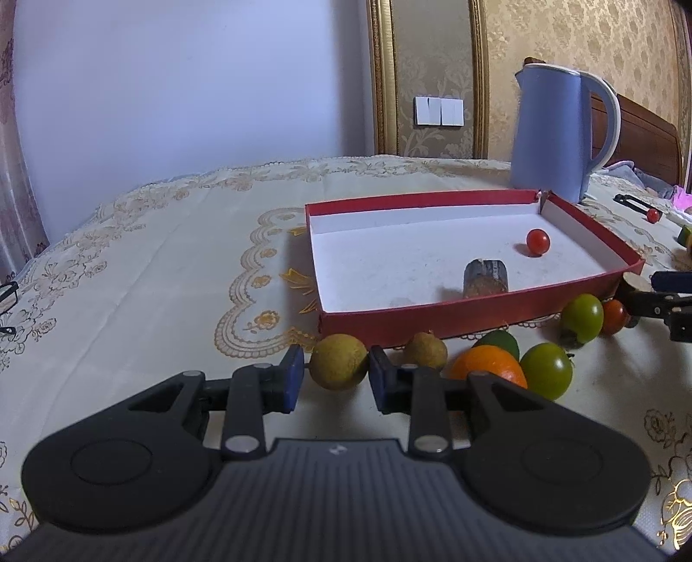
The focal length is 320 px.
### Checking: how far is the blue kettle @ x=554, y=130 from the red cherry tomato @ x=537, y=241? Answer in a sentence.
Taking depth into account, the blue kettle @ x=554, y=130 and the red cherry tomato @ x=537, y=241 are 27.0 centimetres apart.

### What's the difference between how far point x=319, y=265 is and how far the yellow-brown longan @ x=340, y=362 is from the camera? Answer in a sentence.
With the yellow-brown longan @ x=340, y=362 set to zero depth, point x=319, y=265 sits at 15.4 centimetres.

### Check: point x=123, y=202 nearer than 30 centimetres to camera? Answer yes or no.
No.

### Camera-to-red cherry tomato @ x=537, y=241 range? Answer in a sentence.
The red cherry tomato @ x=537, y=241 lies at roughly 28.4 centimetres from the camera.

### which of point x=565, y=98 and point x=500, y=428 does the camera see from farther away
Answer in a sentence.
Of point x=565, y=98 and point x=500, y=428, the more distant from the viewpoint is point x=565, y=98.

